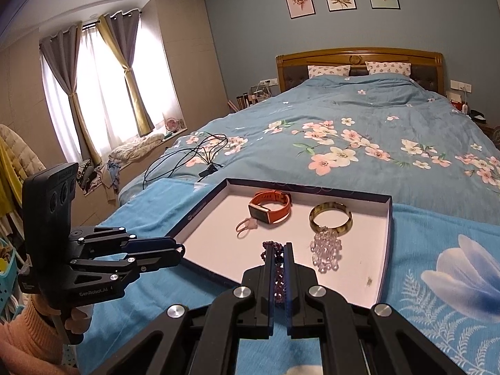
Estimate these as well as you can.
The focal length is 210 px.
- nearer to lens (the orange watch / the headboard): The orange watch.
- distance from the headboard seen at 426,73 to the orange watch seen at 261,213: 83 inches.
